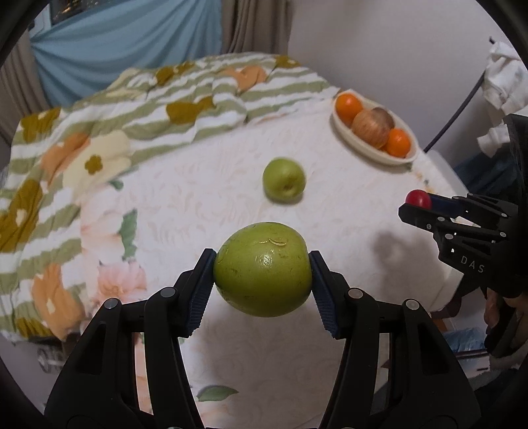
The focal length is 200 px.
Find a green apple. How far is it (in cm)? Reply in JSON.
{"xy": [261, 270], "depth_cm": 8.5}
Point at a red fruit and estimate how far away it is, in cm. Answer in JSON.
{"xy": [416, 197], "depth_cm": 15.5}
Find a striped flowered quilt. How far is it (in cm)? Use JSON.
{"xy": [264, 85], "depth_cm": 80.2}
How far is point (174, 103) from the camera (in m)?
0.60
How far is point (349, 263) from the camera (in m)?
0.22
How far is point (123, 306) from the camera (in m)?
0.06
